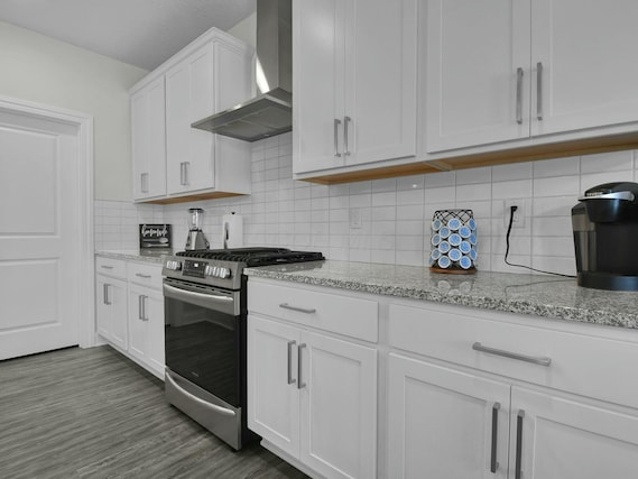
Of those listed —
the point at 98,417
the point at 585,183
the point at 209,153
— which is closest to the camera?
the point at 585,183

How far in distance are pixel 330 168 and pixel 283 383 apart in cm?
101

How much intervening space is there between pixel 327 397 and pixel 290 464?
54 cm

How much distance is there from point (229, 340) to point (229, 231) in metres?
1.12

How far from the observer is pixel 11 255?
286 cm

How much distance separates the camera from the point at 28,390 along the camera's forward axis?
7.62 feet

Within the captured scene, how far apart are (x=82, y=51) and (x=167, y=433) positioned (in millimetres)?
3306

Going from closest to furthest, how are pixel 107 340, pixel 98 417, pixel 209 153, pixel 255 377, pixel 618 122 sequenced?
pixel 618 122 → pixel 255 377 → pixel 98 417 → pixel 209 153 → pixel 107 340

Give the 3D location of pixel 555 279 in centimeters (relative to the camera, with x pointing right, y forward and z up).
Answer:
(87, 125, -15)

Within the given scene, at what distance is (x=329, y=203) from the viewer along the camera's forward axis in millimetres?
2113

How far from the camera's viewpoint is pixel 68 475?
1.51 meters

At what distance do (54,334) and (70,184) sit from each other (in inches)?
53.4

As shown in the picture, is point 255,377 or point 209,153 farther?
point 209,153

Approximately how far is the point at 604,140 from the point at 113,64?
12.8 ft

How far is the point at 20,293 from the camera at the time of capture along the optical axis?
115 inches

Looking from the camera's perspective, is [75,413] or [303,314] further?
[75,413]

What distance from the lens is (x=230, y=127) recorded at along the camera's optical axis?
91.6 inches

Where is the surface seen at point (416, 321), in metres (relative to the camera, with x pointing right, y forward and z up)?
(0.30, 1.05, -0.25)

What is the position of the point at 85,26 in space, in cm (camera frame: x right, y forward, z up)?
(-188, 277, 172)

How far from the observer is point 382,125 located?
1481 mm

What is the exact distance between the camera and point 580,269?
1.12 meters

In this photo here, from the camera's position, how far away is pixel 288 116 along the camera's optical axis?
2.08 metres
